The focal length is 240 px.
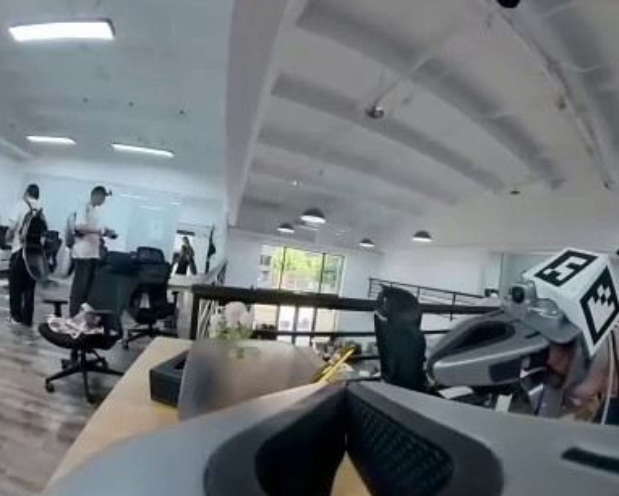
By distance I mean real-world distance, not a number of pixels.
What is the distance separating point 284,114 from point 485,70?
3.058m

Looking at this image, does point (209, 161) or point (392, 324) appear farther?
point (209, 161)

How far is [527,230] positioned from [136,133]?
8.728 meters

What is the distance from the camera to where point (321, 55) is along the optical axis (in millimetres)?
2622

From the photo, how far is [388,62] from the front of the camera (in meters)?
2.239

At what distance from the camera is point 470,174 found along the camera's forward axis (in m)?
4.362

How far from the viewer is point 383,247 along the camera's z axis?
20.624 feet

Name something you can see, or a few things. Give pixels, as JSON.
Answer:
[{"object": "hanger", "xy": [336, 362]}, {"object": "container", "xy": [248, 376]}]

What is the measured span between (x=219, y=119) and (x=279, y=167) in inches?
70.90

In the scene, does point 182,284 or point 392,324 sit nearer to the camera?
point 392,324

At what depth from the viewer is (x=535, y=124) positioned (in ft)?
8.176

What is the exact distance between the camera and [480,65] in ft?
6.616

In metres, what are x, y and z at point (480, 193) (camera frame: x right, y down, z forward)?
(4.183, -1.419, 5.167)

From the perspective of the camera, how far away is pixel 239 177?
303.2 cm

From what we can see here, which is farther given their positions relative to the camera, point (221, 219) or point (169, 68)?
point (221, 219)

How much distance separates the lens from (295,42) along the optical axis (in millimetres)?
2467

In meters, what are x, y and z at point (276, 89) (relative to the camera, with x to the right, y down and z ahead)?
(-0.517, -2.293, 3.264)

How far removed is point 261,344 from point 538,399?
1.951ft
